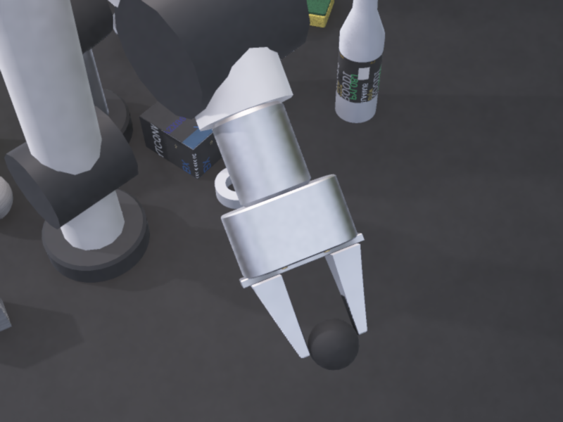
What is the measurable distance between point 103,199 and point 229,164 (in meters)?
0.346

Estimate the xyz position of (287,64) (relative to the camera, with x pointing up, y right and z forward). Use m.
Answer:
(0.228, 0.009, 1.160)

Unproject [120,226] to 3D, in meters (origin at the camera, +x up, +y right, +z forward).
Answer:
(-0.019, -0.198, 0.918)

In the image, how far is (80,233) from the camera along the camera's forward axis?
0.881 meters

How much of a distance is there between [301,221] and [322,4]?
74.3cm

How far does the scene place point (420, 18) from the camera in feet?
4.015

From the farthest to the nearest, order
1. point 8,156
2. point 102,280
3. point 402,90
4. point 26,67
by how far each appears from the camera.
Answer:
point 402,90 → point 102,280 → point 8,156 → point 26,67

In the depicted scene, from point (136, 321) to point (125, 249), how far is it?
0.294ft

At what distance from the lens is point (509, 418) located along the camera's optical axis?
0.810m

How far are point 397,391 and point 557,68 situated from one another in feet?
1.979

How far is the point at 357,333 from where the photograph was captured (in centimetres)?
57.8

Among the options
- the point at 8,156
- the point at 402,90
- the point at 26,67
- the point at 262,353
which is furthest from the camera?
the point at 402,90

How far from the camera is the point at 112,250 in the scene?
2.981 ft

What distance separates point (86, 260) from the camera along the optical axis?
0.900 m

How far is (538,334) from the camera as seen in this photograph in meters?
0.872

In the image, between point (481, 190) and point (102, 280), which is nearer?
point (102, 280)

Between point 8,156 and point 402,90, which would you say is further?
point 402,90

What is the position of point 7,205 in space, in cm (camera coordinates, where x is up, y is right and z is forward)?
(0.7, -35.1, 95.5)

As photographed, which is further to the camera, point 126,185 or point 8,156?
point 126,185

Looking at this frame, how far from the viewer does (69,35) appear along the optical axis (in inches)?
25.99

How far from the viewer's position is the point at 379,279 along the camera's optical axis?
3.018ft

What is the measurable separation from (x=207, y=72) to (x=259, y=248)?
13.0cm

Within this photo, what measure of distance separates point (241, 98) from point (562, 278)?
1.851 feet
